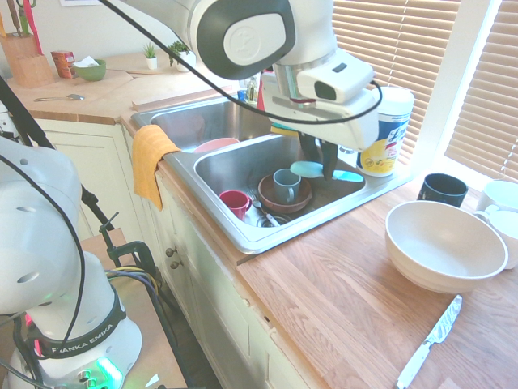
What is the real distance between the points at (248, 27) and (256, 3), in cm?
2.2
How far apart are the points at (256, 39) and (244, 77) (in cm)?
4.4
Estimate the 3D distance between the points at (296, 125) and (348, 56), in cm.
12.9
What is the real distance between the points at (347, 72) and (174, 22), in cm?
22.9
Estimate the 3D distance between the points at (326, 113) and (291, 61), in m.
0.09
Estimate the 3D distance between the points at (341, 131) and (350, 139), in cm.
1.5
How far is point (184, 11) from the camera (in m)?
0.39
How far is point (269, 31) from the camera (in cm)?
33.3
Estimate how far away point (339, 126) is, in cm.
42.8
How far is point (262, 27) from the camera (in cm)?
32.9
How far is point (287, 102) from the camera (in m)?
0.49
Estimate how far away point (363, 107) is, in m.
0.39
